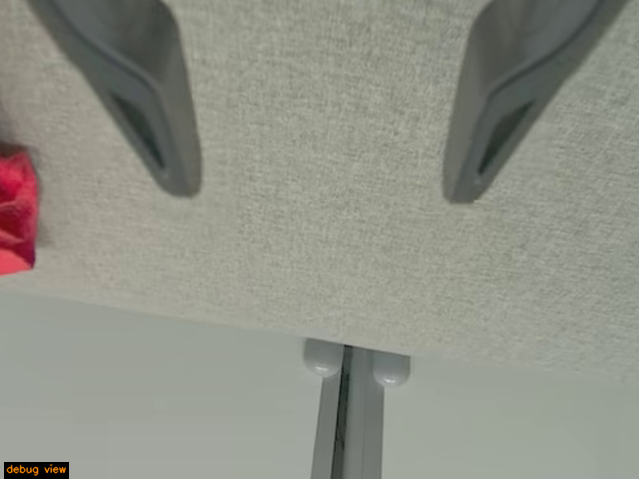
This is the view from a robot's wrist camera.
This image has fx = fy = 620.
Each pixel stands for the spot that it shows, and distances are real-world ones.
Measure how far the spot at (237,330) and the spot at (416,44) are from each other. 49.3 cm
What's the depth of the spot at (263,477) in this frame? 54.6 cm
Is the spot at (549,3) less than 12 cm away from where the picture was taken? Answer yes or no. yes
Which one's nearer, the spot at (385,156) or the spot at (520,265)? the spot at (385,156)
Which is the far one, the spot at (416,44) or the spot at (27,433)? the spot at (27,433)
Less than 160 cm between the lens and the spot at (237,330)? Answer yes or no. yes
